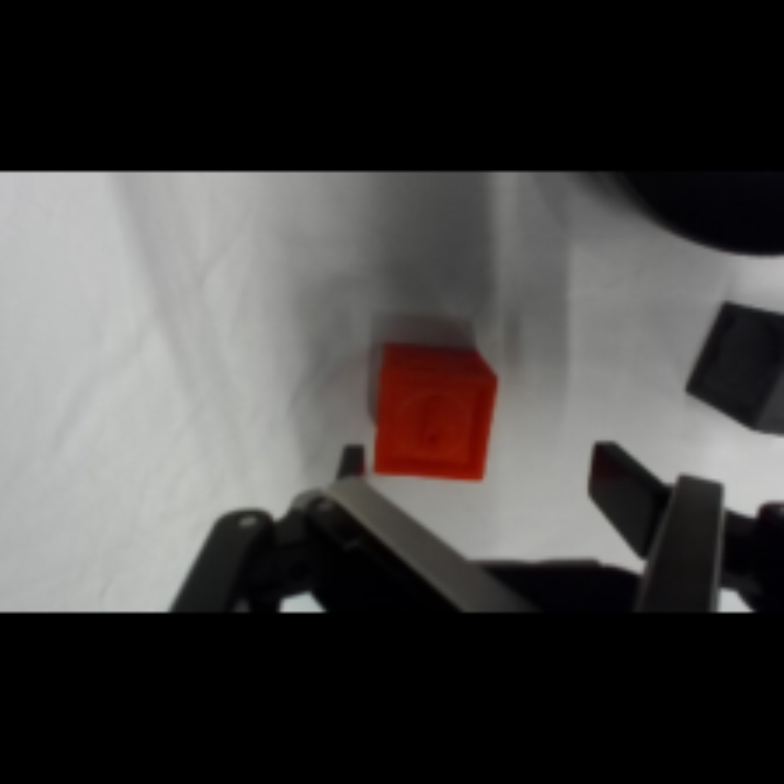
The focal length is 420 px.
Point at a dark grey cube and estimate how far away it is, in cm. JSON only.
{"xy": [743, 369], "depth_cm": 21.7}
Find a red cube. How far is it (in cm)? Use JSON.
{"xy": [432, 411], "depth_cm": 20.3}
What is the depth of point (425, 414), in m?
0.20
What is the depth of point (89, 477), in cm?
26.6
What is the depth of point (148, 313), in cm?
23.5
